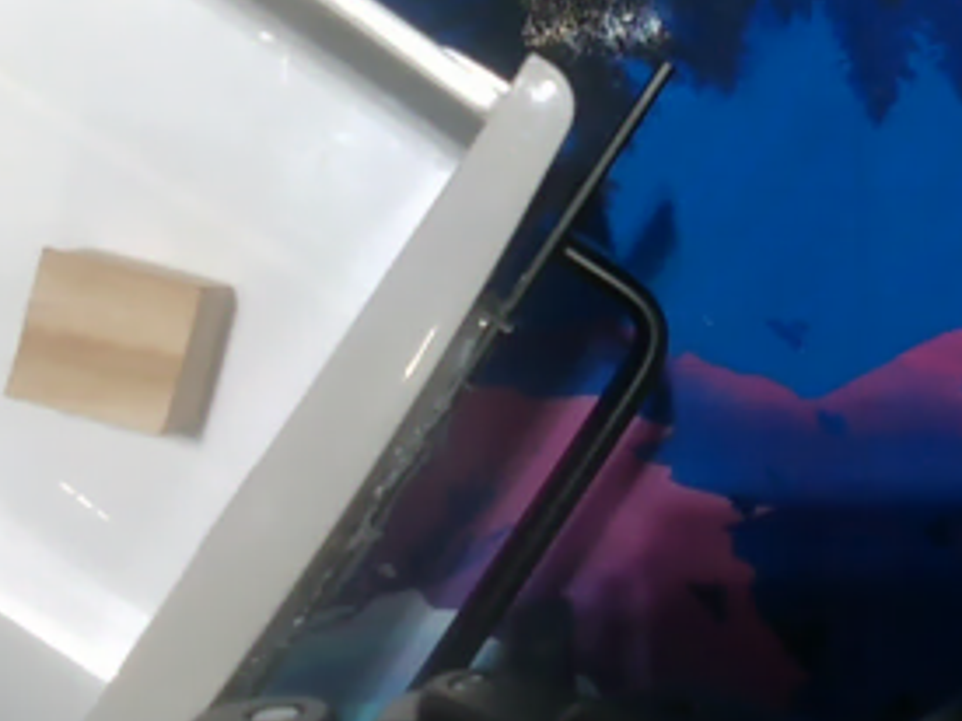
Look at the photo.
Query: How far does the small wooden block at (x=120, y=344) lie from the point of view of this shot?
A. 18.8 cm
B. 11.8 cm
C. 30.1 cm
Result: C.
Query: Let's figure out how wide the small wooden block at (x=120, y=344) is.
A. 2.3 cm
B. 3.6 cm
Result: B.
